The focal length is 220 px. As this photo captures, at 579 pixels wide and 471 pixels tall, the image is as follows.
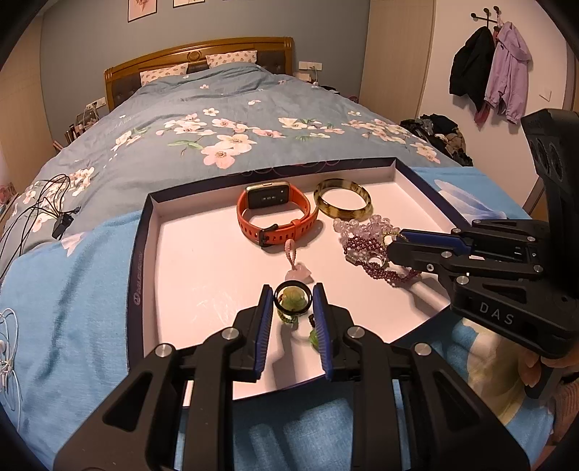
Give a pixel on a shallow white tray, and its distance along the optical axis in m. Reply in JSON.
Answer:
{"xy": [203, 254], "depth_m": 0.175}

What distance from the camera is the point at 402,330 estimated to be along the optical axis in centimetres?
13.6

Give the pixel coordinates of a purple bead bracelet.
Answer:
[366, 249]

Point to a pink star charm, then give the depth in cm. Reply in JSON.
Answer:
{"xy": [298, 272], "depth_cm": 15.9}

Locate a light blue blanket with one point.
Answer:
[72, 290]

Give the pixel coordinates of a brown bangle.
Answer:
(342, 199)

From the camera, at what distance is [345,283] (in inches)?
6.41

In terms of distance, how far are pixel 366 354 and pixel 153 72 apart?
216.7cm

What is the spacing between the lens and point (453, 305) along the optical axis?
88 mm

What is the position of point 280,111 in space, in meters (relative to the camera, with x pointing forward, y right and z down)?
(0.809, -0.044, -0.498)

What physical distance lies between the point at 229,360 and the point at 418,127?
1.763 metres

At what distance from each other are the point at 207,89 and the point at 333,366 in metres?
1.566

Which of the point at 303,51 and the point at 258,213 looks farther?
the point at 303,51

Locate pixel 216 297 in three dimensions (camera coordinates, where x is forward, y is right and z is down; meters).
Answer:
(0.149, -0.054, 0.045)

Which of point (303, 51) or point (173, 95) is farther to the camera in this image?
point (303, 51)

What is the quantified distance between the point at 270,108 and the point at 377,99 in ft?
5.604

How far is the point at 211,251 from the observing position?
178 mm

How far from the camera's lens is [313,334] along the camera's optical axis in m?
0.124

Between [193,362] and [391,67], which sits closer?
[193,362]

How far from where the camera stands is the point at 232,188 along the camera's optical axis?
0.212 metres

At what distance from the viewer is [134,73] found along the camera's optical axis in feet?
3.874

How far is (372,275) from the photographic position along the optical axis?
0.167 meters

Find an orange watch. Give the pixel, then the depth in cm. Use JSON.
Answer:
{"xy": [275, 213], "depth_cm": 21.3}
